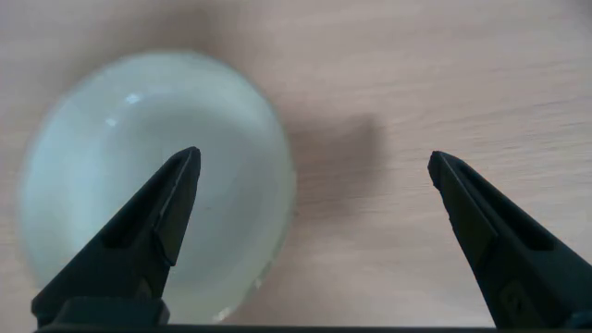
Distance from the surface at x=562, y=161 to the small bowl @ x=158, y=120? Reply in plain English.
About 0.237 metres, straight-line.
